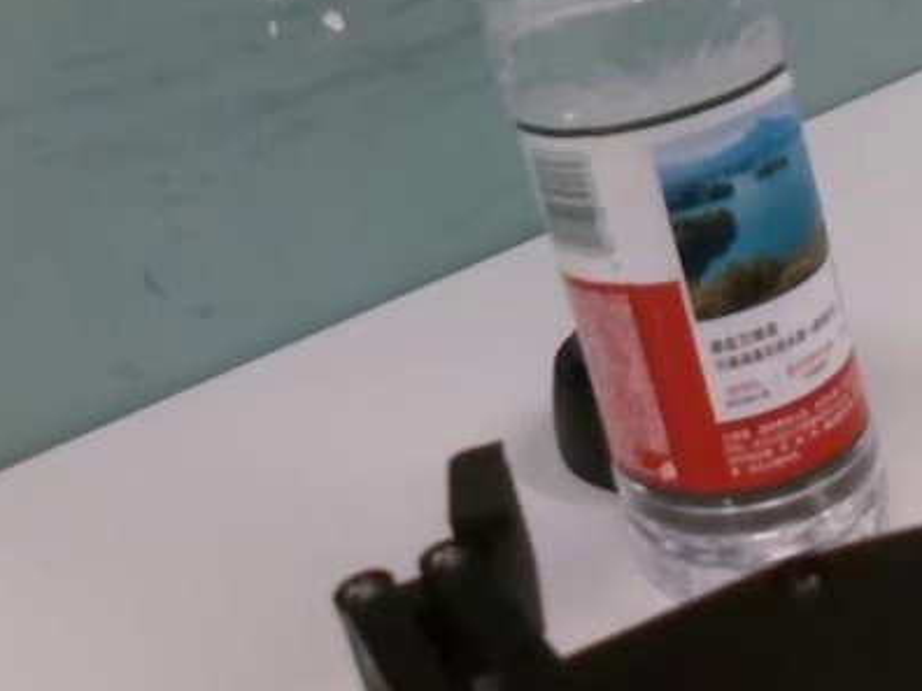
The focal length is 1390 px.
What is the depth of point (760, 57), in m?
0.296
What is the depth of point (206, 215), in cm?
56.7
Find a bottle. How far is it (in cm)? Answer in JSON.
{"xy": [676, 180], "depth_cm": 29.3}
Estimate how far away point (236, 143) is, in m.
0.569
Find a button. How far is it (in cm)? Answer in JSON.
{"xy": [571, 399], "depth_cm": 40.9}
